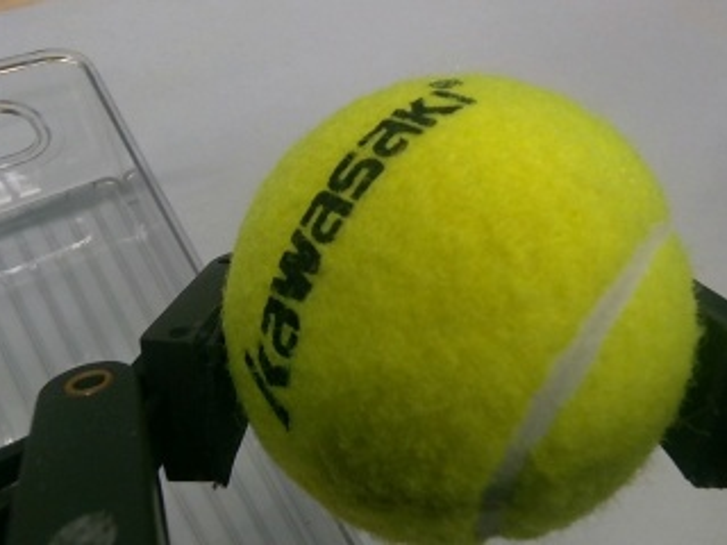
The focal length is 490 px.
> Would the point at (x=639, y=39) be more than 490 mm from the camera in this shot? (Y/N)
N
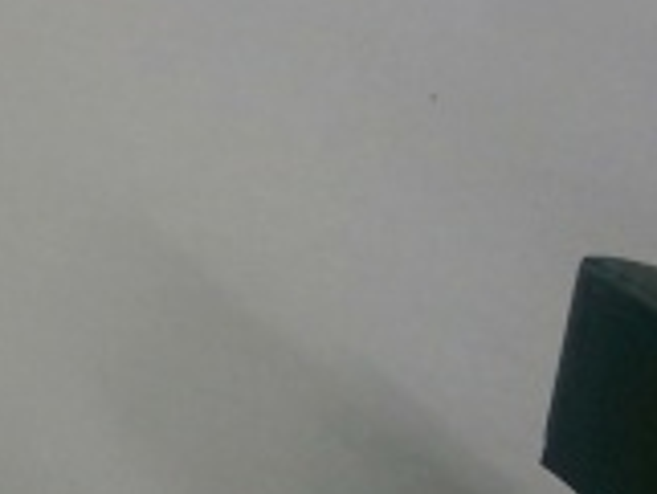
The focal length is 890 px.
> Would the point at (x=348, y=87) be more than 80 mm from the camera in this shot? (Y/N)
Y
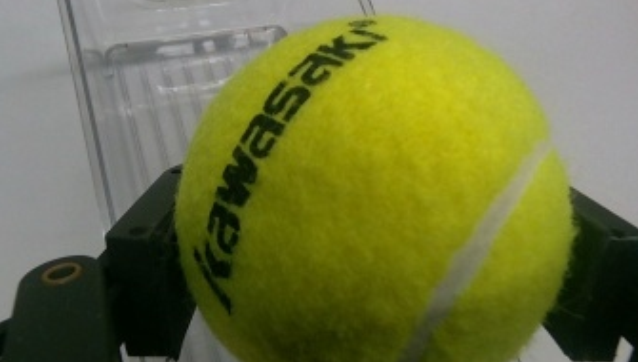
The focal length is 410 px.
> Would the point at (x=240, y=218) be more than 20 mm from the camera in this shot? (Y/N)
Y
